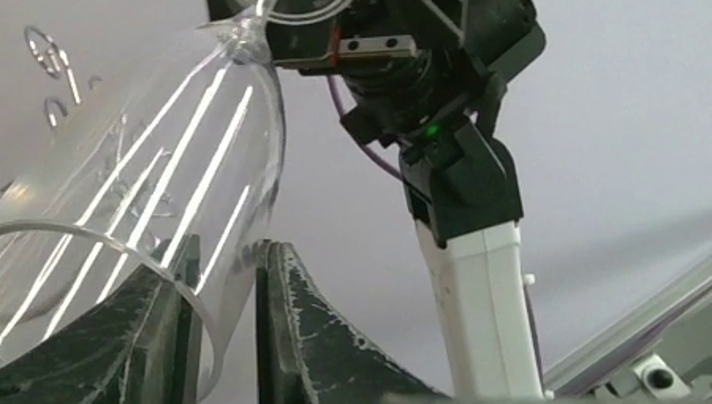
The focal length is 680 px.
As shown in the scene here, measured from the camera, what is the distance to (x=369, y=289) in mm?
801

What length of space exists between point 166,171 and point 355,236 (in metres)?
0.642

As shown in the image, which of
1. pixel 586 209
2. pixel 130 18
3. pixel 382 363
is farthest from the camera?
pixel 586 209

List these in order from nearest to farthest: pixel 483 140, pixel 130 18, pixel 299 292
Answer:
pixel 299 292
pixel 483 140
pixel 130 18

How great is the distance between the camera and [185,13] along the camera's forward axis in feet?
2.240

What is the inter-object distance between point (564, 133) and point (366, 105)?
0.452 metres

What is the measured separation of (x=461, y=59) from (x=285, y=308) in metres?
0.330

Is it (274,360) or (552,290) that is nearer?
(274,360)

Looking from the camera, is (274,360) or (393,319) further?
(393,319)

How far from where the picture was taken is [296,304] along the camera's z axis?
0.332 ft

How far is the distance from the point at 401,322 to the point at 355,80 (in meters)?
0.491

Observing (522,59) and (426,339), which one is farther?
(426,339)

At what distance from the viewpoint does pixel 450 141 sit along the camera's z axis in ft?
1.352

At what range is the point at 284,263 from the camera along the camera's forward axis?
121 millimetres

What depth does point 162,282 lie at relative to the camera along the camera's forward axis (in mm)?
108

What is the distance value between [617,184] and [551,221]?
0.088 metres

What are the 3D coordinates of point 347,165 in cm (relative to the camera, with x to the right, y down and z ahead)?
(-1.2, -4.1, 75.5)

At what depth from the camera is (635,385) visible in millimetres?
879

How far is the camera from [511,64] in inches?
16.98

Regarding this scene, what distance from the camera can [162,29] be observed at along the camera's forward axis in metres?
0.682

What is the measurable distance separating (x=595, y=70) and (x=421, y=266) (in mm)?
293

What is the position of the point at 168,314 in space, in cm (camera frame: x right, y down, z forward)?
(-2.7, 1.6, 9.7)

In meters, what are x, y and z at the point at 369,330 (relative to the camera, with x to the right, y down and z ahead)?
(0.012, 0.147, 0.815)
